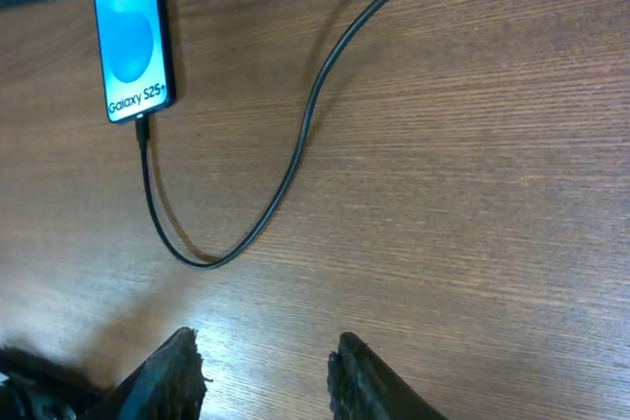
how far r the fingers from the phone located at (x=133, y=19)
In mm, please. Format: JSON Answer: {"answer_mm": 303}
